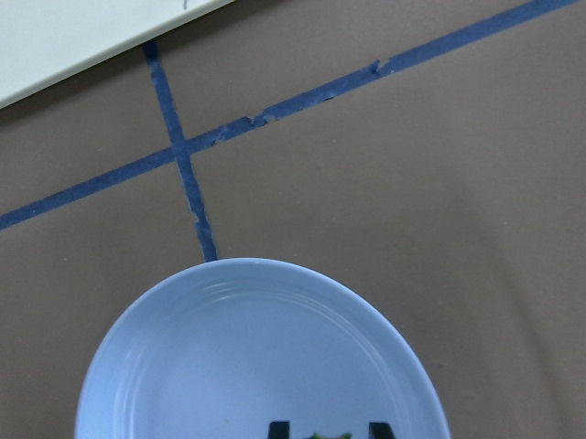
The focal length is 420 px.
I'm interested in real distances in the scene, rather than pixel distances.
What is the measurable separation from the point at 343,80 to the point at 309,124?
0.033m

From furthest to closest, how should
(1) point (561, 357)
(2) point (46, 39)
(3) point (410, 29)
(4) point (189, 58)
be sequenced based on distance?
(2) point (46, 39)
(4) point (189, 58)
(3) point (410, 29)
(1) point (561, 357)

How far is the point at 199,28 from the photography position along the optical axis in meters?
0.275

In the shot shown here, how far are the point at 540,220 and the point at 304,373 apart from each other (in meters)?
0.151

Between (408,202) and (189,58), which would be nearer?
(408,202)

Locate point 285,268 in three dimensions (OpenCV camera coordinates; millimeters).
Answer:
(-5, 26, 221)

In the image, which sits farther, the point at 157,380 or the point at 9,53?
the point at 9,53

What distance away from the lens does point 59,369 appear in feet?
0.903

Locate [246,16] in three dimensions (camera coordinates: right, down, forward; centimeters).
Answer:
(-3.0, -12.8, 26.9)

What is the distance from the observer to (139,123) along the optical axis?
0.911 feet

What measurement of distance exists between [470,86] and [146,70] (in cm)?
20.2

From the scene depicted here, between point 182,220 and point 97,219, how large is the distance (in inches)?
2.40

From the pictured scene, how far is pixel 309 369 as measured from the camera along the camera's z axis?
236 millimetres

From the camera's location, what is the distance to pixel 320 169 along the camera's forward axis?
24.9cm

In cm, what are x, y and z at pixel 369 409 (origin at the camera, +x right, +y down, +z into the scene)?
(4.0, 10.2, 22.5)

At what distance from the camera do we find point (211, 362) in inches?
9.80

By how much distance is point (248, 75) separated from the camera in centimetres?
26.4

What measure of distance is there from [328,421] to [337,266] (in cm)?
8.4

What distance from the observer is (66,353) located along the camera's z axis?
27.5cm

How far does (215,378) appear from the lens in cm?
24.8

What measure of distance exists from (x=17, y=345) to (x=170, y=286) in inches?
5.30

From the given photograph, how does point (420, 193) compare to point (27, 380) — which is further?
point (27, 380)

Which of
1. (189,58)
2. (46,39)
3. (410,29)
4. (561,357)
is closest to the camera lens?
(561,357)
